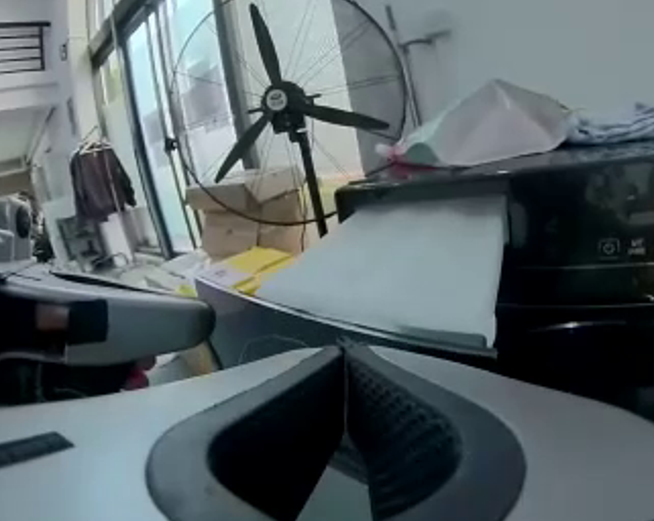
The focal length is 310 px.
Query: Which sits closer to the camera, point 245,33 or point 508,220, in this frame? Answer in JSON.
Result: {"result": "point 508,220"}
Query: Give me the direct distance from point 508,220 to point 174,161. (in m) Answer in JSON.
Result: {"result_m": 2.56}
Query: Estimate the distance from the camera to point 549,204. (in m) Answer in JSON.
Result: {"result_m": 0.22}
Query: i need the depth for point 174,161
(in m) Answer in JSON.
Result: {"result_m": 2.27}
Query: What's the z-distance of point 174,147 from the camera in m? Answer in JSON.
Result: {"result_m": 2.17}
Query: How far back from point 604,281 is point 139,243 along the optical axis in m? Answer in JSON.
Result: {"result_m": 3.06}
Query: Say how far point 139,243 is from point 174,147. (in m) Answer in JSON.
Result: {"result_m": 1.61}
